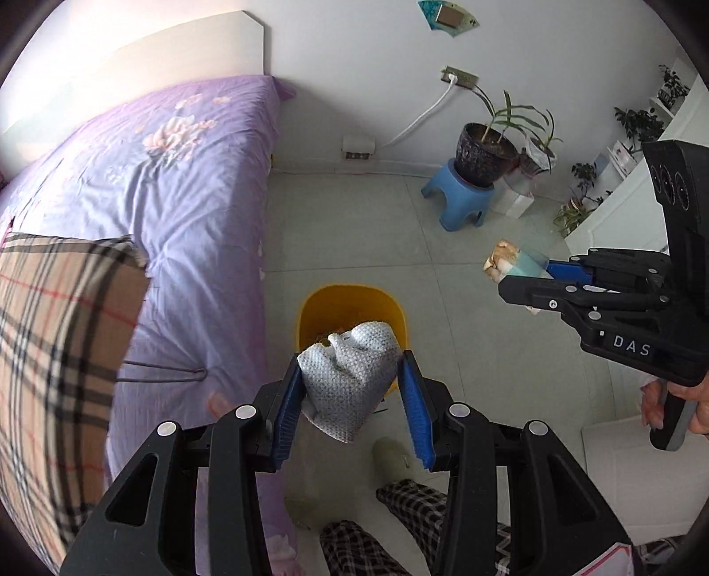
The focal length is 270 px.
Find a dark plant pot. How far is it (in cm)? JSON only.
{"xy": [482, 153], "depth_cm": 81.0}
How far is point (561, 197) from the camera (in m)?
1.480
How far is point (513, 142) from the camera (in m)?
1.011
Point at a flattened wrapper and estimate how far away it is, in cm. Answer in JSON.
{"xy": [509, 262], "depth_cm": 14.5}
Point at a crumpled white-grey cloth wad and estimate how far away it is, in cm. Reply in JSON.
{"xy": [349, 377], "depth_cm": 10.0}
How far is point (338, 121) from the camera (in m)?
0.957
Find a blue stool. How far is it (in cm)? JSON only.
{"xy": [461, 199], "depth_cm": 101.5}
